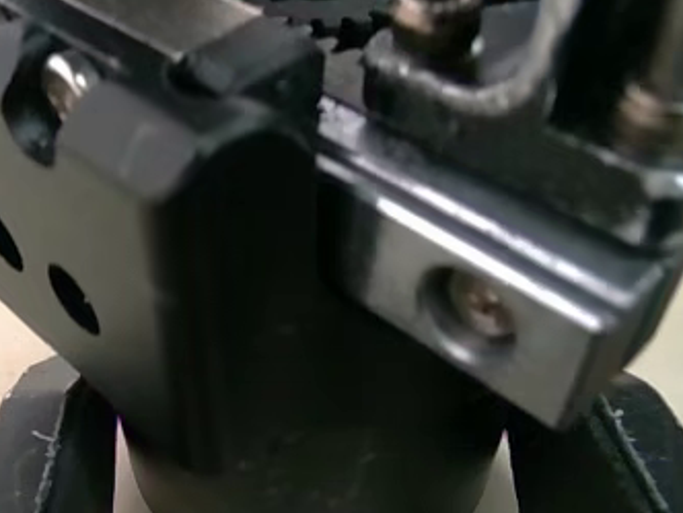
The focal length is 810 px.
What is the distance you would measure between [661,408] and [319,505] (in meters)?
0.03

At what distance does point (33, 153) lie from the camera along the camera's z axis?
0.178 feet

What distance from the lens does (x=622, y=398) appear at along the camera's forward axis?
0.237 ft

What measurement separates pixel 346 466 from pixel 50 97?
0.04 metres

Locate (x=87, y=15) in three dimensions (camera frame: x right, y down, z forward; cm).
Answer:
(-1.7, -1.6, 5.5)

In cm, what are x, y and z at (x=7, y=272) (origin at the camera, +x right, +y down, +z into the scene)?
(-2.6, 0.1, 6.1)

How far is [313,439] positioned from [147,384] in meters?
0.02

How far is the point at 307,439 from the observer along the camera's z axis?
0.214 feet

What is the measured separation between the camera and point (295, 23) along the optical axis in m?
0.06

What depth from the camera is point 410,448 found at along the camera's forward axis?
71 mm

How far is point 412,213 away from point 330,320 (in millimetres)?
11

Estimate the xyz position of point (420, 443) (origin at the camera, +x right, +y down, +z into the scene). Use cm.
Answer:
(0.7, 1.6, 7.1)

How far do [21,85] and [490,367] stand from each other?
3.6cm

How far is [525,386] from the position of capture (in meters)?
0.05

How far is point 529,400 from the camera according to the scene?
51mm

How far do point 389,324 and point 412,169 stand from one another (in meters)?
0.01

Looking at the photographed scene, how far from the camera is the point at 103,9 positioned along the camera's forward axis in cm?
5.5

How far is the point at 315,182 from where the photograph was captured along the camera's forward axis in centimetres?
5.2
